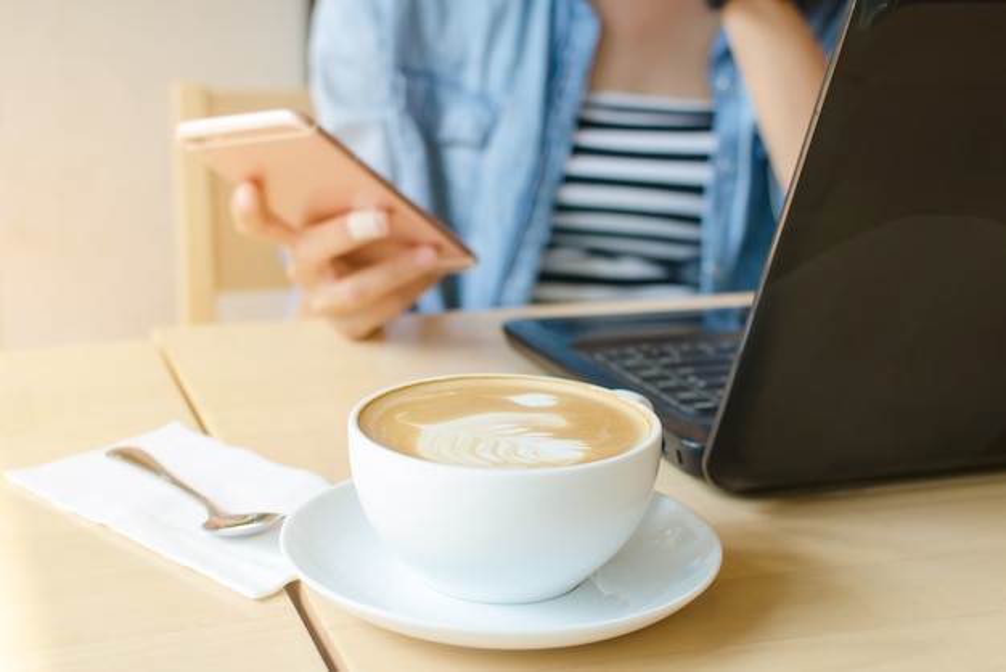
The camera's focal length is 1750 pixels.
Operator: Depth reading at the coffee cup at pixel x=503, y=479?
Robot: 56.7 centimetres.
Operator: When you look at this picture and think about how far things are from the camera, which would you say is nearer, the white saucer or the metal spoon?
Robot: The white saucer.
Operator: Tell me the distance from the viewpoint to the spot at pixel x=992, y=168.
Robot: 65.4 centimetres.
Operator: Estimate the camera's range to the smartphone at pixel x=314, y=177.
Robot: 94.9 centimetres.
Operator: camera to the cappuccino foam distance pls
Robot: 62.1 centimetres.
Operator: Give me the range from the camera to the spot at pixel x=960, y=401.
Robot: 72.0 centimetres.
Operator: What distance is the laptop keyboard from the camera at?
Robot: 86.0 centimetres.
